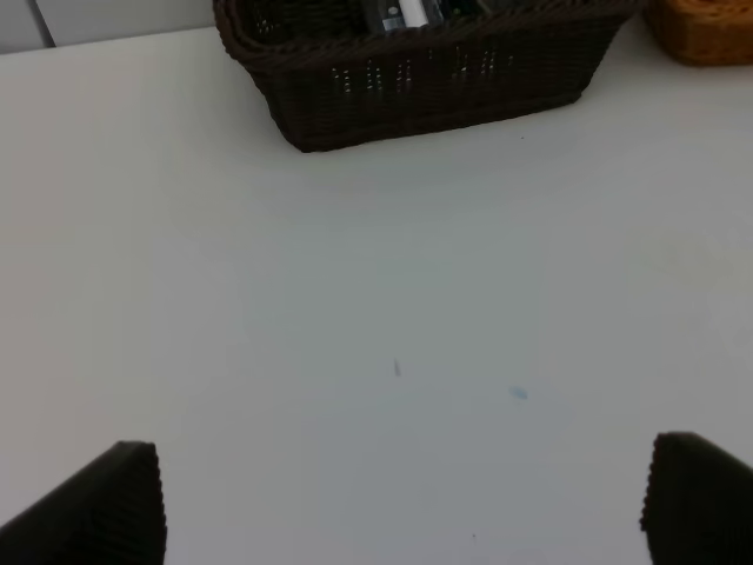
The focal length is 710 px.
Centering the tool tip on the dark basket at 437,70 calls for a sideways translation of 0.036 m right.
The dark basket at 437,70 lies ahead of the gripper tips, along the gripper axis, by 0.408 m.
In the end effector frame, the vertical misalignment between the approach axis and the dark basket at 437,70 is 0.020 m up.
